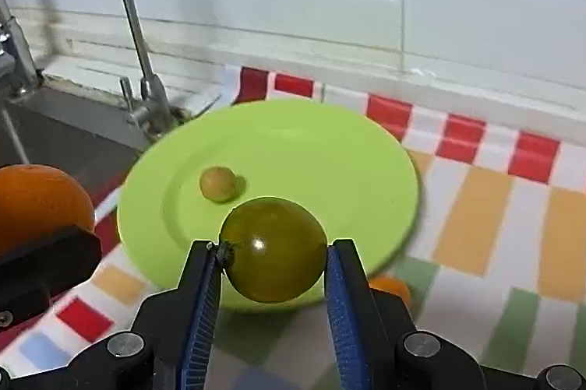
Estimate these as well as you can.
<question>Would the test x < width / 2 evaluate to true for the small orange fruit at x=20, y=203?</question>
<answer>yes</answer>
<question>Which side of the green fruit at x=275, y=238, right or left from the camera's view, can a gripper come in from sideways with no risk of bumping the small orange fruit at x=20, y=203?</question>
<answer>right</answer>
